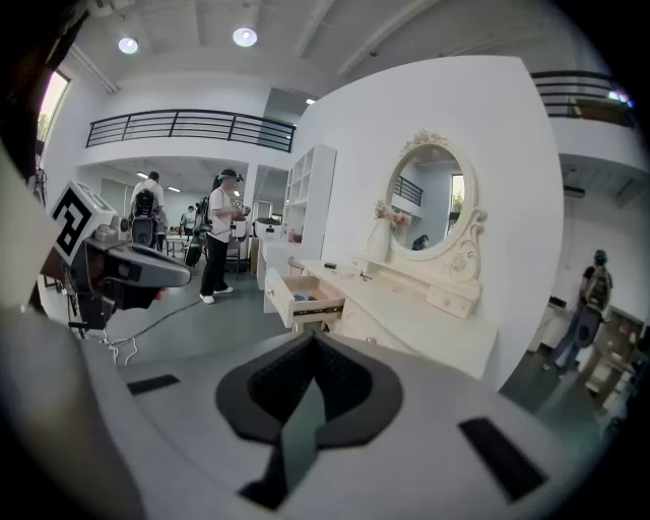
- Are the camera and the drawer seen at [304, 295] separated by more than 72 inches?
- no
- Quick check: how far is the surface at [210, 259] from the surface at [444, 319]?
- Approximately 84.8 inches.
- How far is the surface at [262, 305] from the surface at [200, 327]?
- They're about 29.6 inches apart.
